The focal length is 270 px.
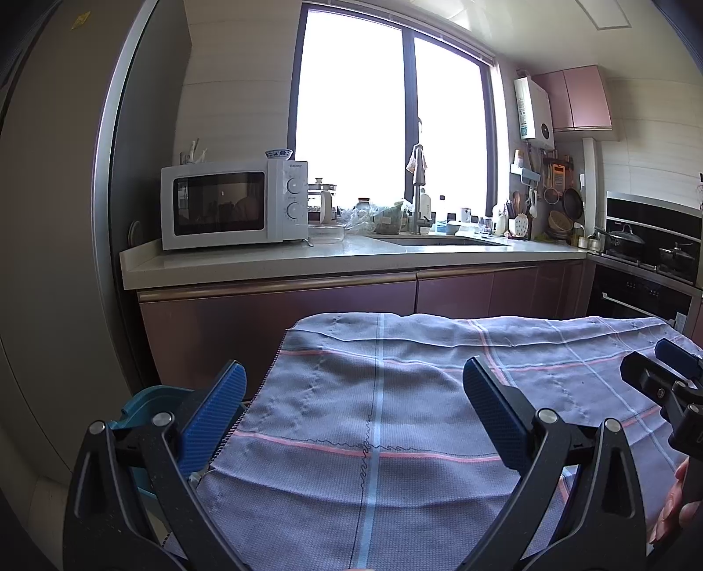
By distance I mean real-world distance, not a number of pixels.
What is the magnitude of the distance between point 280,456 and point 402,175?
145.5cm

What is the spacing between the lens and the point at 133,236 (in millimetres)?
513

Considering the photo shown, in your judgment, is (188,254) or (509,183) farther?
(509,183)

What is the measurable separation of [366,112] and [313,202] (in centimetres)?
65.8

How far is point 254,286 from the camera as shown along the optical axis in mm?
573

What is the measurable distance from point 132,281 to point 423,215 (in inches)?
48.06

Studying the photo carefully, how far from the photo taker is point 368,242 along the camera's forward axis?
881 mm

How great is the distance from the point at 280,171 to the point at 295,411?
0.654m

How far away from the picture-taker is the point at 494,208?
1639 mm

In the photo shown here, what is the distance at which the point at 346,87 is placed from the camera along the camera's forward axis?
3.794 feet

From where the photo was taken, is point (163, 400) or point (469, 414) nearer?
point (469, 414)

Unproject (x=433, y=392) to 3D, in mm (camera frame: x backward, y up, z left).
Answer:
(-278, -122, -89)

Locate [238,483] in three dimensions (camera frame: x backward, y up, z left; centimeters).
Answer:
(-14.9, -15.1, 8.7)

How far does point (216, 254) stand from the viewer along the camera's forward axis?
2.139ft

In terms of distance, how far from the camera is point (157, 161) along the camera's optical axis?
26.45 inches

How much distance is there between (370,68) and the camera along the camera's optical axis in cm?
116.4

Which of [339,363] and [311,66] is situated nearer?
[339,363]

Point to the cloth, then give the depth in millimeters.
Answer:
(395, 395), 275 millimeters
